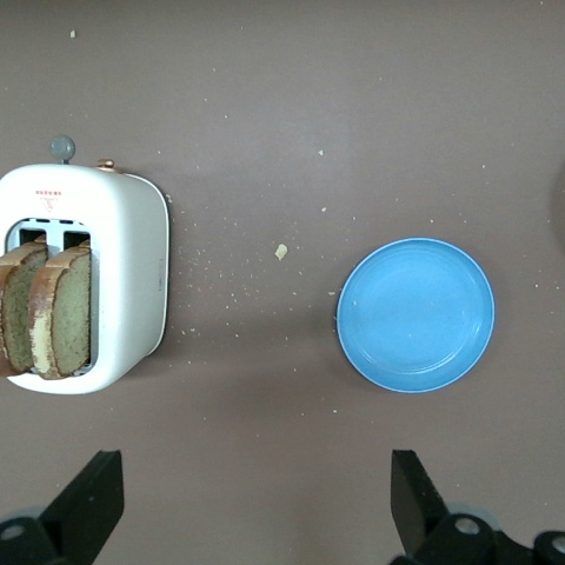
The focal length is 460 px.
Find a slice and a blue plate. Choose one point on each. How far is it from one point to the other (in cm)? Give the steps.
Slice: pixel (60, 291), depth ≈ 36.8 cm
Blue plate: pixel (416, 314), depth ≈ 58.9 cm
Offset across the image ≈ 35.1 cm
Depth offset = 58.9 - 36.8 = 22.1 cm
Straight-line distance = sqrt(offset across the image^2 + depth offset^2) = sqrt(35.1^2 + 22.1^2) = 41.5 cm
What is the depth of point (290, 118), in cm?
55.6
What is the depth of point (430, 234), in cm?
57.7
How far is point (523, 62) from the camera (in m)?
0.545
